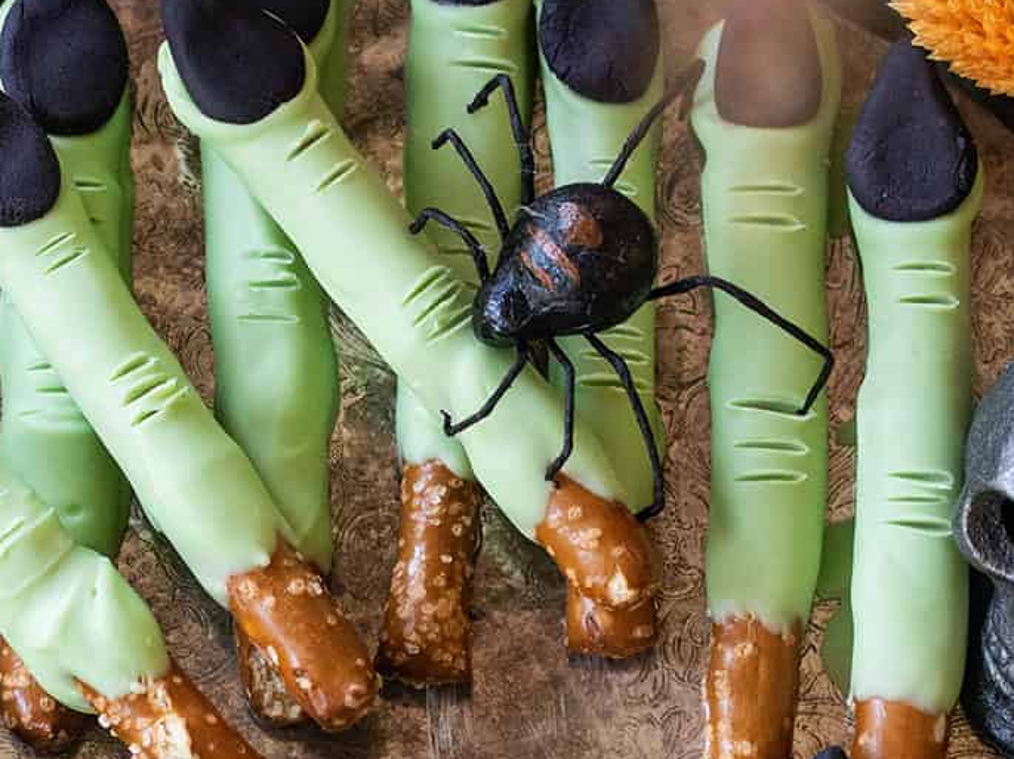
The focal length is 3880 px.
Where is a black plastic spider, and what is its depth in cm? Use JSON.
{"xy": [578, 272], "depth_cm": 53.0}
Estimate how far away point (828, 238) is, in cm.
57.3
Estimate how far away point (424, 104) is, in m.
0.567
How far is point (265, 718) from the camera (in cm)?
56.1
